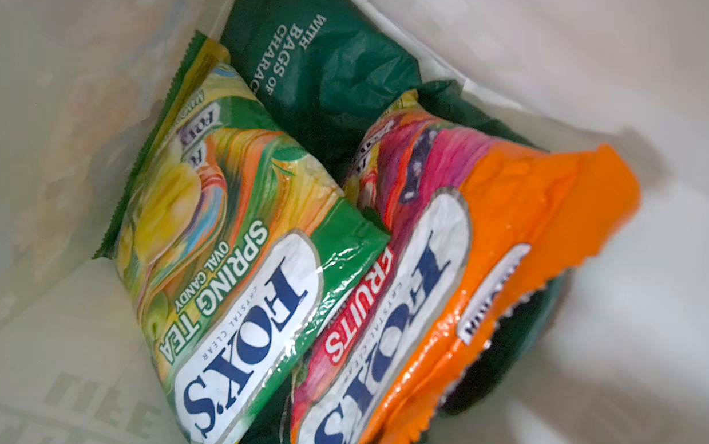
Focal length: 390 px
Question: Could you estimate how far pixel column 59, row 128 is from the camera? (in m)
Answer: 0.155 metres.

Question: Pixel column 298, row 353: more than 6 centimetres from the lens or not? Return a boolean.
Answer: True

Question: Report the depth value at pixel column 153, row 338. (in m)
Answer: 0.179 metres.

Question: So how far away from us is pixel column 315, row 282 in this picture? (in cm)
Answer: 14.1 centimetres.

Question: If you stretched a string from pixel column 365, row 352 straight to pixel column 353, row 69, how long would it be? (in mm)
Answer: 142 millimetres.

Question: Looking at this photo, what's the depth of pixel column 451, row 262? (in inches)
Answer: 3.7 inches.

